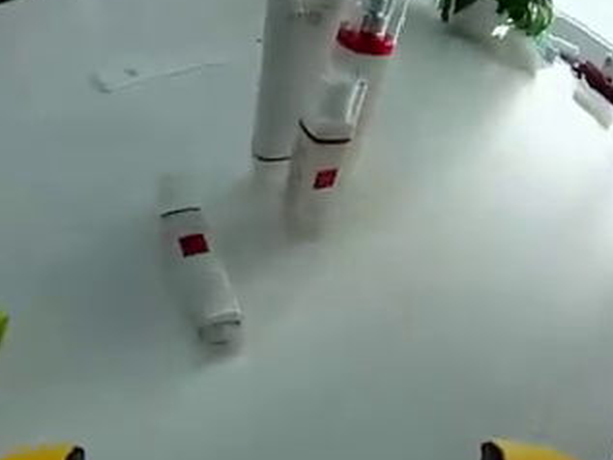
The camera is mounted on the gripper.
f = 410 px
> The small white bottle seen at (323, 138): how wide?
3.1 centimeters wide.
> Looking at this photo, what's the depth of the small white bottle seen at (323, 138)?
About 23.1 centimeters from the camera.
